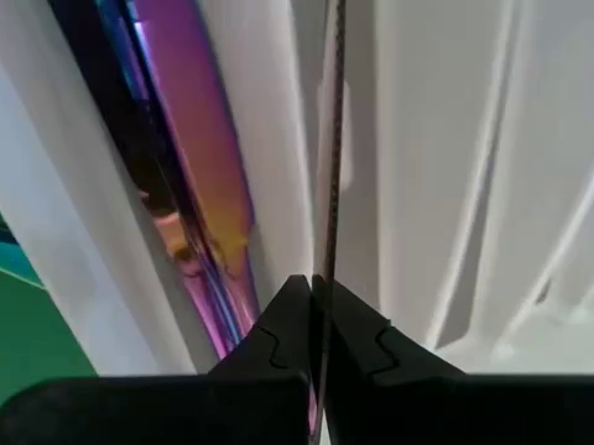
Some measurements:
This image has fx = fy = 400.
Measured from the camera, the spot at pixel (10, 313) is 0.135 metres away.
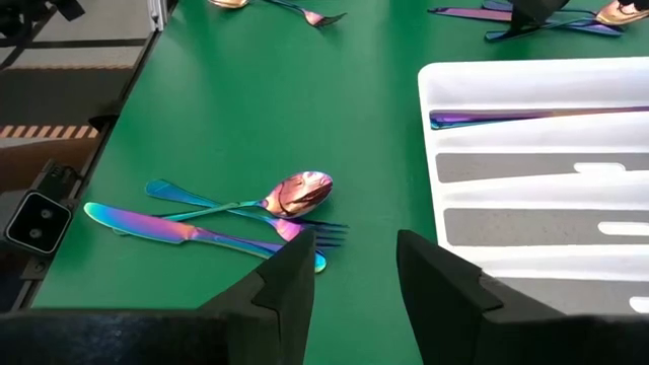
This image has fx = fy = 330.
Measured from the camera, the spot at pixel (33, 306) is 0.263 metres away.
